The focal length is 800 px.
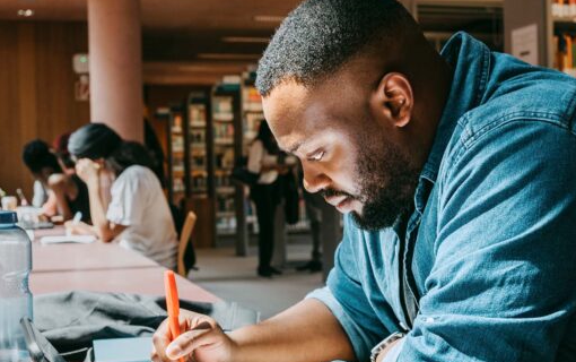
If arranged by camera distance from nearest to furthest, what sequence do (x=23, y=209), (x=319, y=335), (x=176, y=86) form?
(x=319, y=335) < (x=23, y=209) < (x=176, y=86)

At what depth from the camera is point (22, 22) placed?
452 inches

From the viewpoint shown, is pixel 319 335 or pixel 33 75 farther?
pixel 33 75

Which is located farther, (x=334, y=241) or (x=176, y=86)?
(x=176, y=86)

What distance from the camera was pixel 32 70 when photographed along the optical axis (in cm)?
1145

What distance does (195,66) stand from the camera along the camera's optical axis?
16928 millimetres

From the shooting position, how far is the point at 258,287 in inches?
280

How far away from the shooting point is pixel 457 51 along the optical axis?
1.15 m

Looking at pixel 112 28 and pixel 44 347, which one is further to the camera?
pixel 112 28

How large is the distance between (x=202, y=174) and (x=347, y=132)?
10.5 meters

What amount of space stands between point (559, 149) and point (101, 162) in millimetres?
3985

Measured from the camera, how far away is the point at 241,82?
32.7 ft

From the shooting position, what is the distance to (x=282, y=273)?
8077 millimetres

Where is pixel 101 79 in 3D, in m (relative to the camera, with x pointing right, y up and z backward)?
(-1.61, 0.87, -7.04)

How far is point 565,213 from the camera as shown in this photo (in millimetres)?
805

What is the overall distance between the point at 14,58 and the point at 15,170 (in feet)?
5.15

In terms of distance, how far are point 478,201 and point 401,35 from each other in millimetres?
301

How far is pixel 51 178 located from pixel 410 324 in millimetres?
4887

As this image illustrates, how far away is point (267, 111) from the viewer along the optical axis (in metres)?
1.10

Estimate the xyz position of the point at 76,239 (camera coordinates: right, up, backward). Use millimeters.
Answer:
(-1061, -292, -4082)

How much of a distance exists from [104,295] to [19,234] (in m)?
0.50

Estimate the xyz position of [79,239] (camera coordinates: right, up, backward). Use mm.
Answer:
(-1045, -292, -4085)

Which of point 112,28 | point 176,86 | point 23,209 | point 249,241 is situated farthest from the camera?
point 176,86
